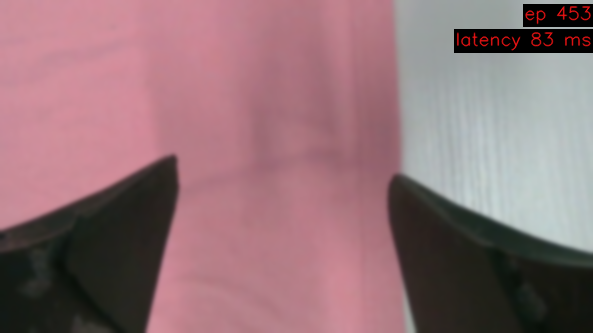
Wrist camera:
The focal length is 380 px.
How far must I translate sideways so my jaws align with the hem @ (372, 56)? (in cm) right: 5.2
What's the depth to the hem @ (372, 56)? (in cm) 21.7
